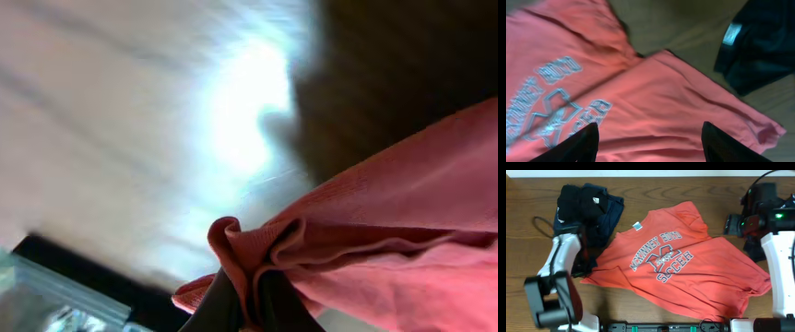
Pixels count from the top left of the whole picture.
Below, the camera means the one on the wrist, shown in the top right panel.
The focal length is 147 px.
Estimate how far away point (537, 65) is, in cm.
33.7
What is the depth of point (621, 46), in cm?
32.2
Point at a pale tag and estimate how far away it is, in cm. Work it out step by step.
Position in the image: (732, 33)
Edges: (726, 43), (737, 23)
Span in pixels = √((737 - 726)² + (43 - 23)²) = 23 px
Physical span ≈ 4.7 cm
Distance from the camera = focal length · physical span / span in pixels = 147 · 4.7 / 23 = 30.0 cm
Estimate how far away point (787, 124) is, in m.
0.312
